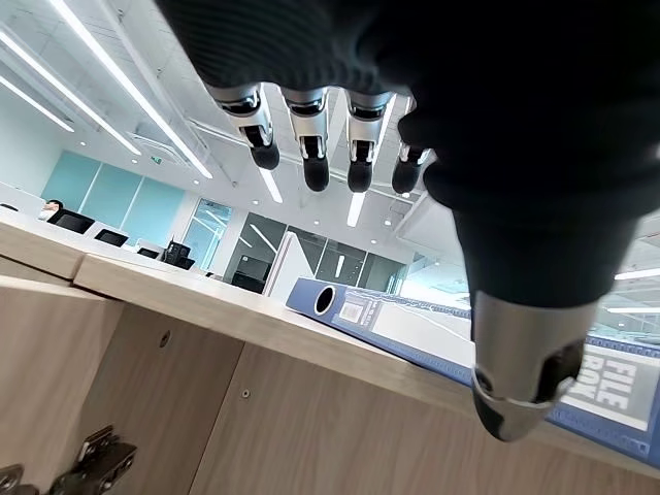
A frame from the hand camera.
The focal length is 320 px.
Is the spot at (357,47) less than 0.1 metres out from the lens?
Yes
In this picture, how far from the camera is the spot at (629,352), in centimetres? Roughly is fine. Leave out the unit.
11
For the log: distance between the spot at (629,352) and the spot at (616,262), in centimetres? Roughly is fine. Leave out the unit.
8
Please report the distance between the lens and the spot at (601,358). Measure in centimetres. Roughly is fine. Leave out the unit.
12
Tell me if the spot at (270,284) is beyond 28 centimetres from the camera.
Yes
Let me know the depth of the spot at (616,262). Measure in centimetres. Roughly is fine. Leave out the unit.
7
